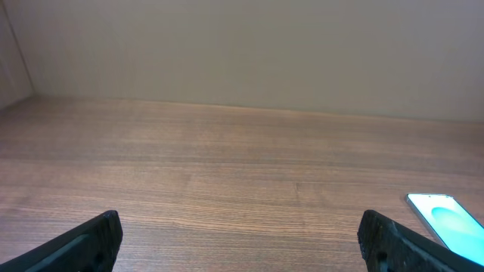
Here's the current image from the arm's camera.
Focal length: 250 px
Depth to the phone, please.
Answer: 32.6 cm
In which direction and by how much should the end effector translate sideways to align with the phone?
Answer: 27.5 cm right
